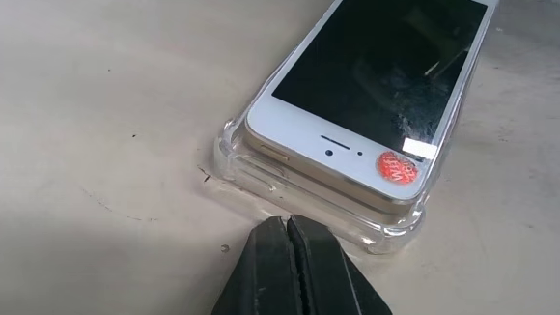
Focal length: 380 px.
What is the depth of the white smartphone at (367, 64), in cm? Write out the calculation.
True size ≈ 5.6 cm
Edge pixels: (306, 36), (457, 107)
Size in pixels = sqrt((457 - 306)^2 + (107 - 36)^2) = 167 px
Distance from the camera = focal length * true size / size in pixels = 380 * 5.6 / 167 = 12.7 cm
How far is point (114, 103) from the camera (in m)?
0.120
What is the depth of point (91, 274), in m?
0.091
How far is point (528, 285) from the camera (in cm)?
9.7
